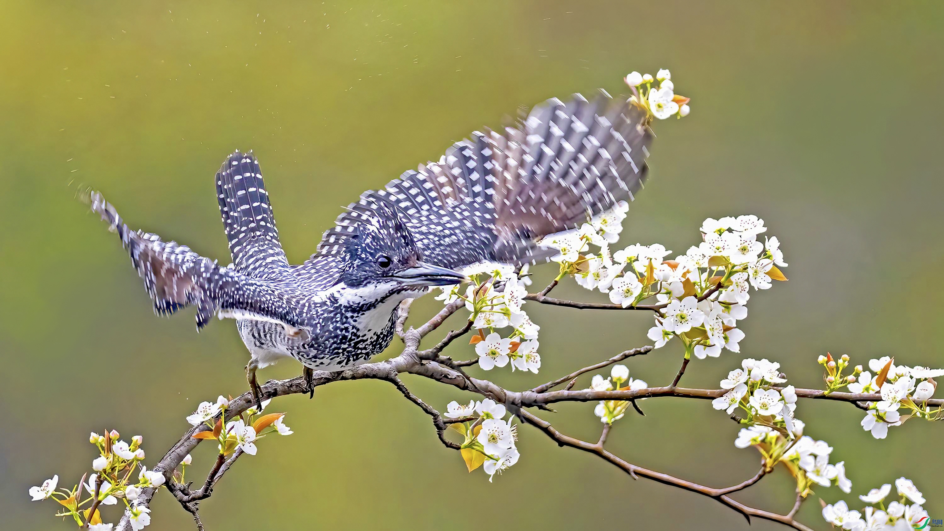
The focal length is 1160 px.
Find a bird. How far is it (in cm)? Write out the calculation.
Position in the image: (395, 232)
Endpoints: (159, 312), (649, 142)
Apparent span = √((649 - 159)² + (312 - 142)²) = 519 px
True span ≈ 44.0 cm
Depth = focal length · true span / apparent span = 1160 · 44.0 / 519 = 98.3 cm
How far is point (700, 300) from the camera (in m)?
0.86
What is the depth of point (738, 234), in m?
0.84
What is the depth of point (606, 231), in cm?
95.4
